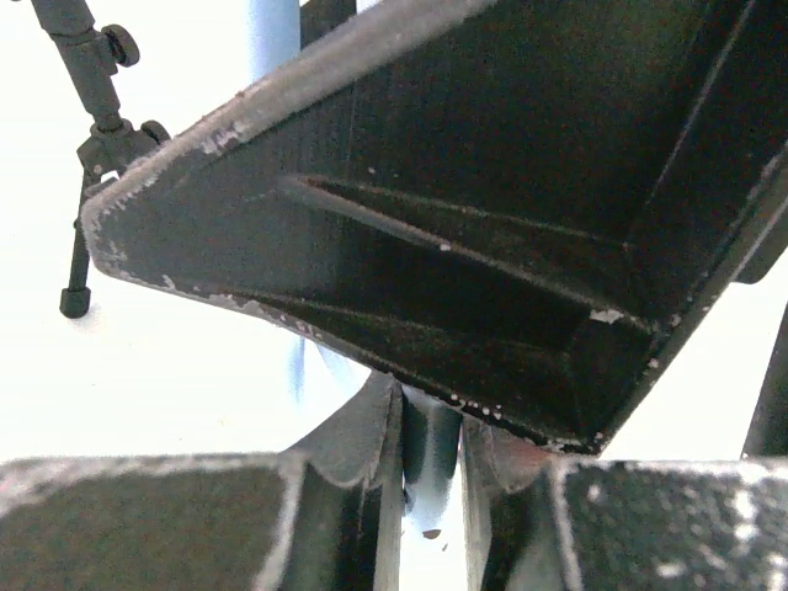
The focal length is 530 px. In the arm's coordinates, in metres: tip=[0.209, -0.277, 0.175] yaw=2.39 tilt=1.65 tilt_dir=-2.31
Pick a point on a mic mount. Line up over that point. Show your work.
Mic mount: at (94, 111)
Going straight down, the gripper lands at: (417, 561)
Error right in the image ≈ -0.195 m
Error up in the image ≈ 0.191 m
Image right, in the arm's axes = (cos(yaw), sin(yaw)) = (cos(2.39), sin(2.39)) = (-0.731, 0.683)
Image up, in the arm's axes = (-sin(yaw), cos(yaw)) = (-0.683, -0.731)
Move = error right * image right + error up * image up = -0.195 * (-0.731, 0.683) + 0.191 * (-0.683, -0.731) = (0.012, -0.273) m
Target = tip + move = (0.209, -0.277) + (0.012, -0.273) = (0.221, -0.550) m
Distance to move = sqrt(0.012^2 + (-0.273)^2) = 0.273 m
Lined up to begin with (within 0.02 m)? 0.273 >= 0.02, so no
